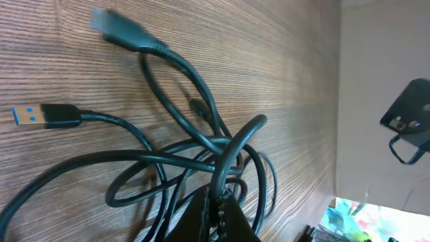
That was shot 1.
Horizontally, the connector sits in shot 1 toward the left.
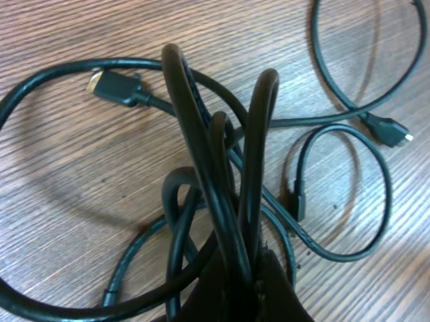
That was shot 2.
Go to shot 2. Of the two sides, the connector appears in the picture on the right.
